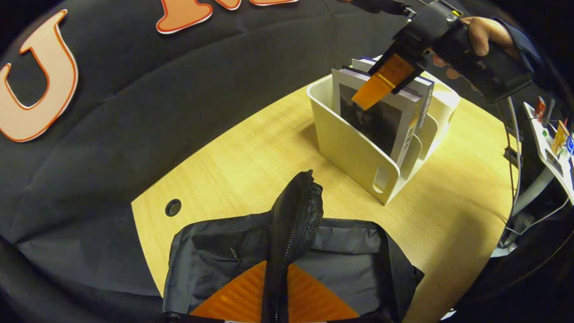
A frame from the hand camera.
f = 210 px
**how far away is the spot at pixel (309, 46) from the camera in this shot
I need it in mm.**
521 mm.

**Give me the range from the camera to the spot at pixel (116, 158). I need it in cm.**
34.0 cm.

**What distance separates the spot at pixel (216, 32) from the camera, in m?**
0.337 m.

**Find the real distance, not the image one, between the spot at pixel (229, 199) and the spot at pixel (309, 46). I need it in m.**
0.524 m.

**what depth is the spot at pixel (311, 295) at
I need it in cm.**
8.9 cm.

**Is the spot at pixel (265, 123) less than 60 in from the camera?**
Yes.

